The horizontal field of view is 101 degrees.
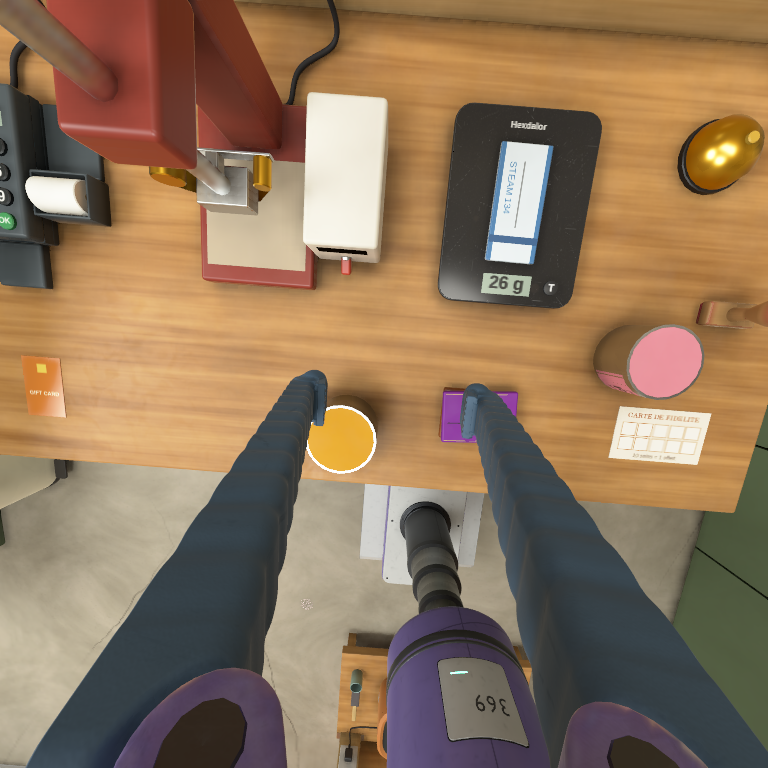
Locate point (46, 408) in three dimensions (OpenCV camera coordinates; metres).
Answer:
(-0.482, 0.035, 0.446)

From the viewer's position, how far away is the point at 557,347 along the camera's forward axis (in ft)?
1.383

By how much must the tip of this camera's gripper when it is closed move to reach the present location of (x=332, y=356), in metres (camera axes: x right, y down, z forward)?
(-0.080, -0.055, 0.126)

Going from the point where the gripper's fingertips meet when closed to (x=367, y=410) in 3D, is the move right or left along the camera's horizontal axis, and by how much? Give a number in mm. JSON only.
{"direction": "left", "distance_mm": 31}

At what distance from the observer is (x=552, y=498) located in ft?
0.360

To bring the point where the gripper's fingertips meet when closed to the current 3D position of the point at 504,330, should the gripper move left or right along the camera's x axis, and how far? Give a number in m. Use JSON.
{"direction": "right", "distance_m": 0.151}

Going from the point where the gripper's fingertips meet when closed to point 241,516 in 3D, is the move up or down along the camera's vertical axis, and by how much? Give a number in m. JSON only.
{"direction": "down", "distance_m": 0.019}

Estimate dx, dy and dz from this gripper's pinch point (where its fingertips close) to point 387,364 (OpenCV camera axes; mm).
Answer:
(-5, -44, 127)

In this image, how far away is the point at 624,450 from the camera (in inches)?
17.52

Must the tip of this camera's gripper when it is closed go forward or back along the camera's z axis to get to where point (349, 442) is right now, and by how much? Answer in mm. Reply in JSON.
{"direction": "forward", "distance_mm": 82}

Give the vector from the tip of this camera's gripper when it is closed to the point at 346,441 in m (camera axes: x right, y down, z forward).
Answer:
(-0.056, 0.053, 0.082)

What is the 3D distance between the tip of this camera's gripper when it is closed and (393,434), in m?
0.155

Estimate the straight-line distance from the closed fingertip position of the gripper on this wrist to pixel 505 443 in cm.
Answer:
15.2

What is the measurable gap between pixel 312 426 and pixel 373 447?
0.259 ft

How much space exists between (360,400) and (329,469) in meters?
0.098

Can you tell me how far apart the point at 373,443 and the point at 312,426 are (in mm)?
77

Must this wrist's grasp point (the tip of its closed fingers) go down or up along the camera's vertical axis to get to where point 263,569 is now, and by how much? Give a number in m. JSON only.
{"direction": "down", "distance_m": 0.026}

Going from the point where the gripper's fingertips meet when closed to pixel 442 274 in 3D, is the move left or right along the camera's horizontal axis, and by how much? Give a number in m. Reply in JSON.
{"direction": "right", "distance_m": 0.063}

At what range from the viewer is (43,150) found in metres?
0.378

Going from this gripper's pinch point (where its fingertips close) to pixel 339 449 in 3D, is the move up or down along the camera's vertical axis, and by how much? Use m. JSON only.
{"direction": "down", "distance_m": 0.064}
